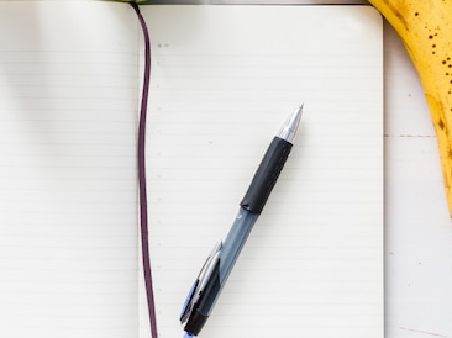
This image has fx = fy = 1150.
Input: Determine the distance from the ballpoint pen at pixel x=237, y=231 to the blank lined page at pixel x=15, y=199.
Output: about 4.8 inches
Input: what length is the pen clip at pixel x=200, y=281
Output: about 1.9 inches
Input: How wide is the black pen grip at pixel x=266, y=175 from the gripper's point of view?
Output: about 0.5 inches
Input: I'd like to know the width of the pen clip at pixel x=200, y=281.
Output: about 0.2 inches
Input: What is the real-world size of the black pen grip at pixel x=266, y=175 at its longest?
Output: about 1.7 inches
